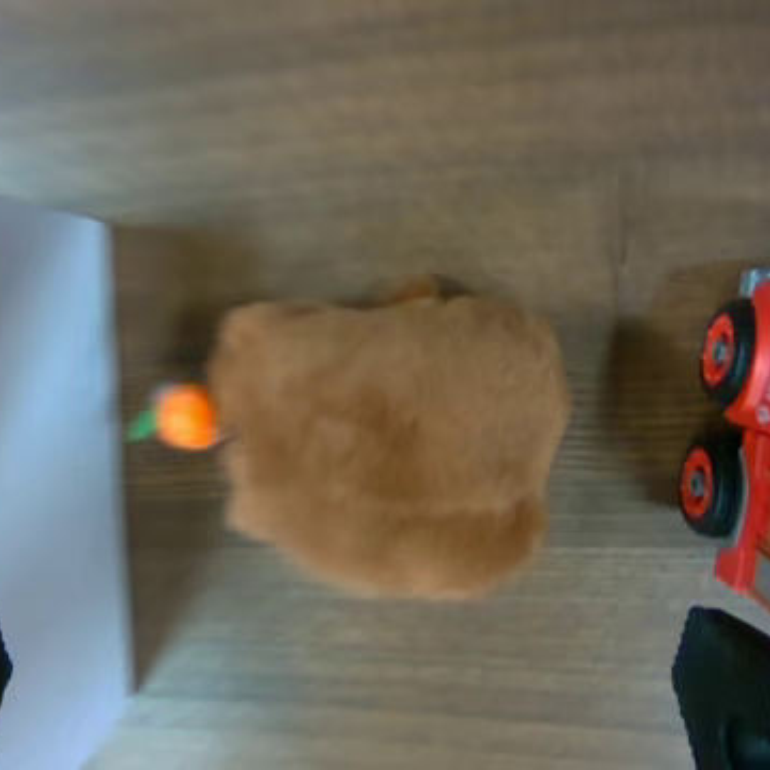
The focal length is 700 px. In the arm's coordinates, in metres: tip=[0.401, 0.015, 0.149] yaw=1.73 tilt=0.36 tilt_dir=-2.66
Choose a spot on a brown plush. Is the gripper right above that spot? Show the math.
Brown plush: at (394, 405)
Going straight down, the gripper lands at: (391, 440)
Error right in the image ~ 0.003 m
Error up in the image ~ 0.020 m
Image right, in the arm's axes = (cos(yaw), sin(yaw)) = (cos(1.73), sin(1.73)) = (-0.159, 0.987)
Image up, in the arm's axes = (-sin(yaw), cos(yaw)) = (-0.987, -0.159)
Move = error right * image right + error up * image up = 0.003 * (-0.159, 0.987) + 0.020 * (-0.987, -0.159) = (-0.020, 0.000) m
Target = tip + move = (0.401, 0.015) + (-0.020, 0.000) = (0.381, 0.015) m
Length of the move = sqrt((-0.020)**2 + 0.000**2) = 0.02000 m
Lined up (within 0.02 m)? 0.02000 >= 0.02, so no
